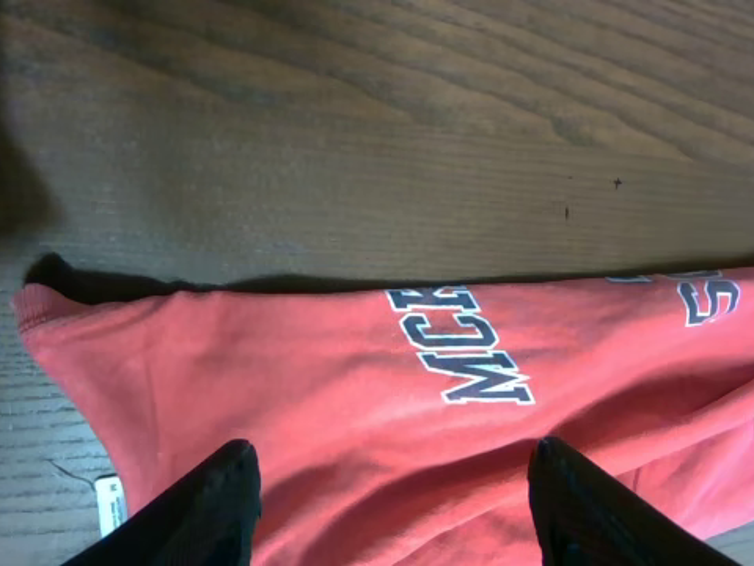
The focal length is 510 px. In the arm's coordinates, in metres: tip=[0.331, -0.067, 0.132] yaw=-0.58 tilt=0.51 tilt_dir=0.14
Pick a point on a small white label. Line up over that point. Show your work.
Small white label: at (106, 485)
Spot straight below the gripper: (273, 326)
Gap right in the picture ≈ -0.068 m
Gap up in the picture ≈ -0.064 m
Picture right, in the arm's axes = (cos(yaw), sin(yaw)) = (cos(-0.58), sin(-0.58)) = (0.836, -0.548)
Picture up, in the arm's axes = (-sin(yaw), cos(yaw)) = (0.548, 0.836)
Move = gap right × picture right + gap up × picture up = -0.068 × (0.836, -0.548) + (-0.064) × (0.548, 0.836) = (-0.092, -0.016) m
Target = tip + move = (0.331, -0.067) + (-0.092, -0.016) = (0.239, -0.083) m
Distance to move = √((-0.092)² + (-0.016)²) = 0.093 m
Already lined up (within 0.02 m)? 0.093 ≥ 0.02, so no
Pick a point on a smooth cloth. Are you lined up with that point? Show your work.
Smooth cloth: at (707, 376)
Spot straight below the gripper: (273, 326)
Gap right in the picture ≈ 0.261 m
Gap up in the picture ≈ -0.049 m
Picture right, in the arm's axes = (cos(yaw), sin(yaw)) = (cos(-0.58), sin(-0.58)) = (0.836, -0.548)
Picture up, in the arm's axes = (-sin(yaw), cos(yaw)) = (0.548, 0.836)
Move = gap right × picture right + gap up × picture up = 0.261 × (0.836, -0.548) + (-0.049) × (0.548, 0.836) = (0.191, -0.184) m
Target = tip + move = (0.331, -0.067) + (0.191, -0.184) = (0.522, -0.251) m
Distance to move = √(0.191² + (-0.184)²) = 0.265 m
Lined up (within 0.02 m)? 0.265 ≥ 0.02, so no
